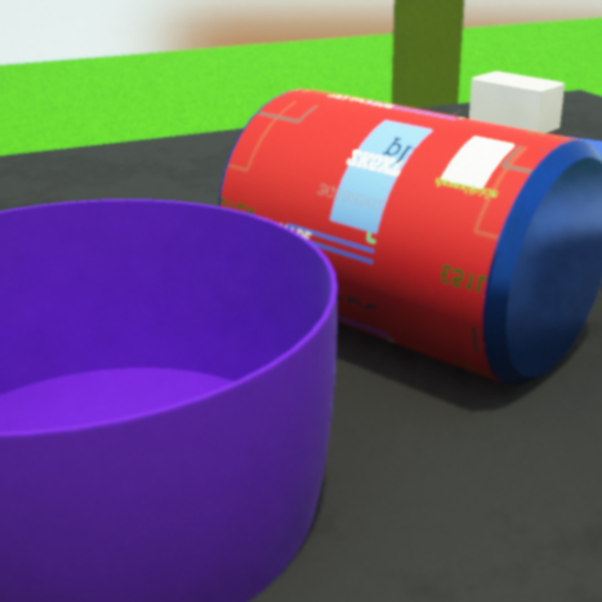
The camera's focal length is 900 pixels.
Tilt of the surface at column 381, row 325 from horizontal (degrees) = 57
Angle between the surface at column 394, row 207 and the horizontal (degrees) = 58
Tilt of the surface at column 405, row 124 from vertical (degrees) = 77
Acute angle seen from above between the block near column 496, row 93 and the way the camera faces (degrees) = 44
